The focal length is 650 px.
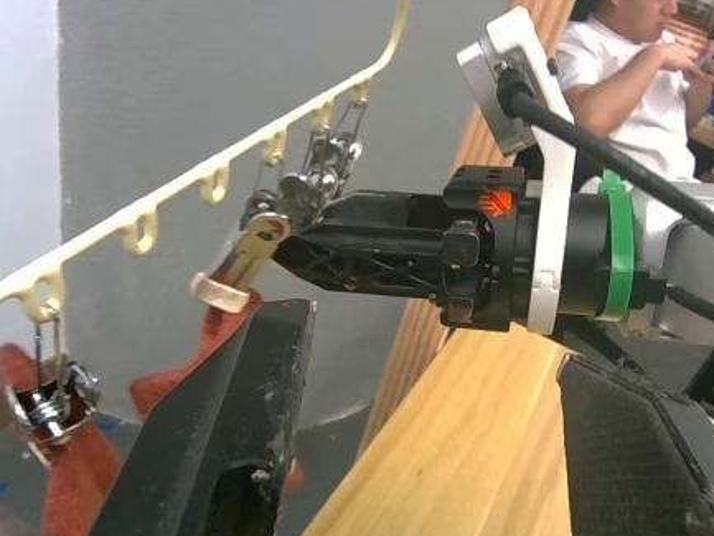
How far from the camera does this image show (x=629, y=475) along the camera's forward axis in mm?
75

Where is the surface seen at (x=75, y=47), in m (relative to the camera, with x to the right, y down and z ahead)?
(-0.393, -0.306, 0.954)

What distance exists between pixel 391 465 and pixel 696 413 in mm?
489

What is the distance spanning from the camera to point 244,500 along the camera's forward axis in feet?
0.211

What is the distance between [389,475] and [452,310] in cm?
32.1

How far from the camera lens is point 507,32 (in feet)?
0.662

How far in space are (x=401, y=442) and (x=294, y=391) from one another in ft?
1.686

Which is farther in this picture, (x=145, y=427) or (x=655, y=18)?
(x=655, y=18)

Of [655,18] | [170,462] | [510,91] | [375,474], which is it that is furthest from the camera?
[655,18]

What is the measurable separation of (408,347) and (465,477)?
0.595ft

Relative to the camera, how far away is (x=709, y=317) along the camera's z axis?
22.6 centimetres

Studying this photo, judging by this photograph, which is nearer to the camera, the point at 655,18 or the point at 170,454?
the point at 170,454

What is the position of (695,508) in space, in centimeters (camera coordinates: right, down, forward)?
(3.4, 2.4, 6.2)

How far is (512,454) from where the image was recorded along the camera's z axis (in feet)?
1.795

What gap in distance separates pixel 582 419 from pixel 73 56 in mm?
1019

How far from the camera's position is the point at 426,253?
23.5 cm

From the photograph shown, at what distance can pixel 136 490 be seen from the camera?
0.061 m

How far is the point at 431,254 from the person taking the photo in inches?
9.23

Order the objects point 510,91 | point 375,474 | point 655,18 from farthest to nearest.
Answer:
point 655,18 → point 375,474 → point 510,91

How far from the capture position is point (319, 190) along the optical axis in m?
0.231

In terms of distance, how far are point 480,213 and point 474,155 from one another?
0.327 m

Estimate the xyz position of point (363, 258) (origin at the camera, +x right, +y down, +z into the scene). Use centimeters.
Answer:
(0.3, -0.3, 23.9)
